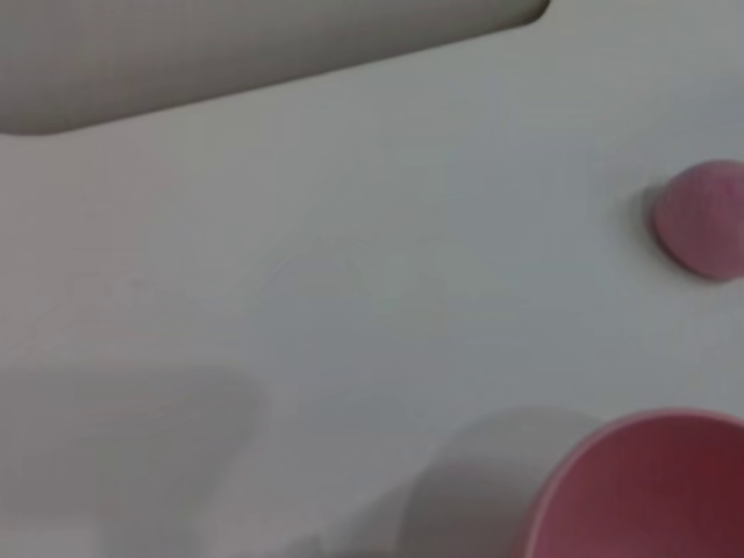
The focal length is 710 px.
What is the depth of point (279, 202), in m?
0.334
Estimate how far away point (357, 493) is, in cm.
26.8
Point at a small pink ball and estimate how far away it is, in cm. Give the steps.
Pixel: (699, 212)
Endpoints: (698, 165), (698, 273)
Span in pixels = 273 - 165 = 108 px
Actual span ≈ 5.6 cm
Distance from the camera = focal length · actual span / span in pixels = 710 · 5.6 / 108 = 36.8 cm
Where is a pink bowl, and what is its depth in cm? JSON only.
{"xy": [652, 487], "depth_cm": 26.0}
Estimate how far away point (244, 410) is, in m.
0.275
